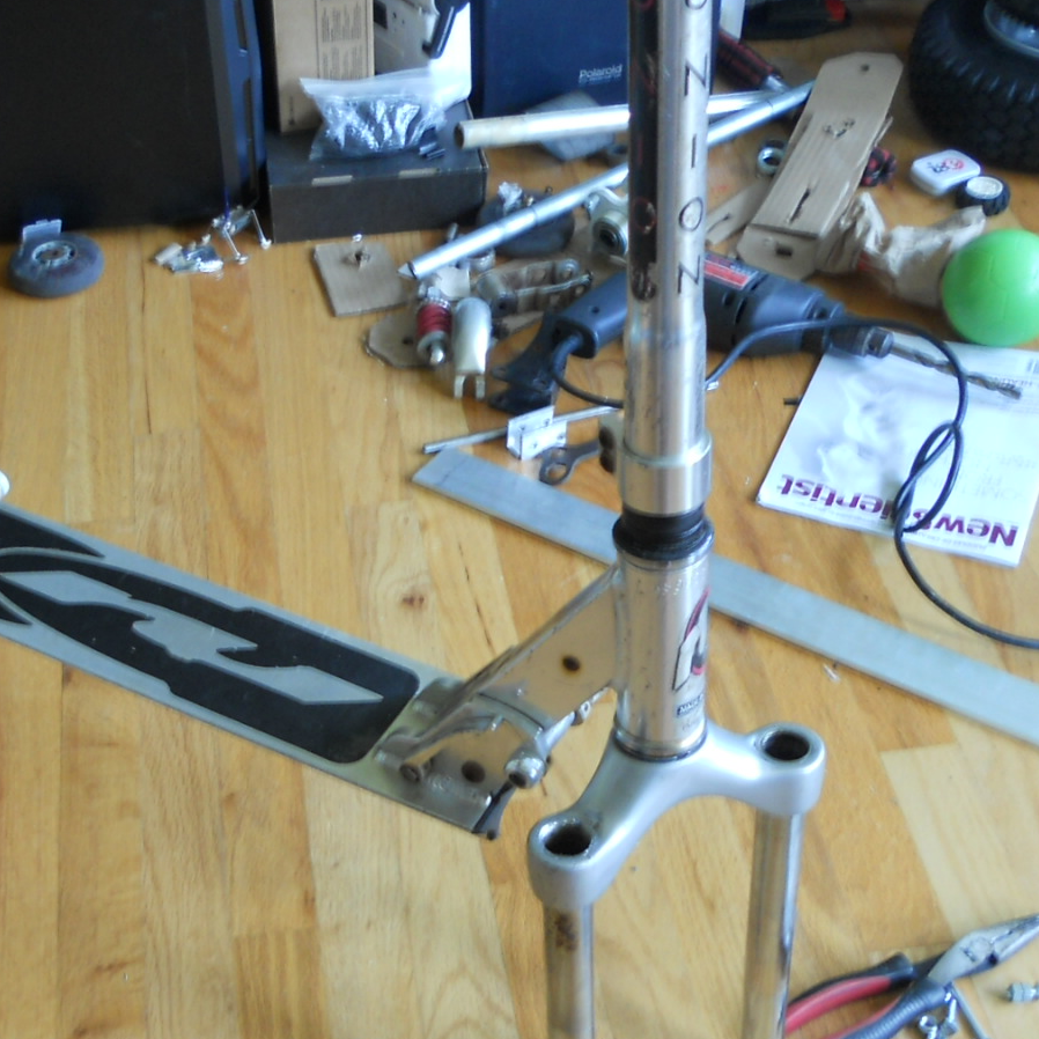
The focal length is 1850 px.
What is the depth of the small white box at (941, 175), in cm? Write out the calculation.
Endpoints: (916, 187), (970, 156)
Actual span ≈ 6.1 cm
Span in pixels = √((970 − 916)² + (187 − 156)²) = 62 px
Distance from the camera = focal length × actual span ÷ span in pixels = 1850 × 6.1 ÷ 62 = 182.0 cm
